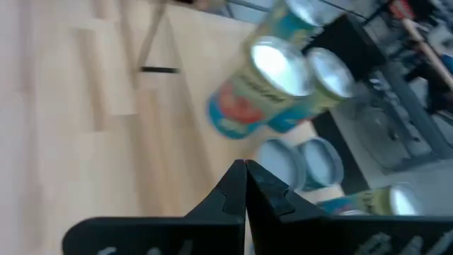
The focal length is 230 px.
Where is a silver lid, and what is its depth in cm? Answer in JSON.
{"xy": [279, 62], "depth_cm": 21.7}
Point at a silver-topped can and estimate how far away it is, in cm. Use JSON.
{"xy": [293, 20], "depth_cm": 29.6}
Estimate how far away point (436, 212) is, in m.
2.44
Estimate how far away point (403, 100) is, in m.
1.99
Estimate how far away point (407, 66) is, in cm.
248.6
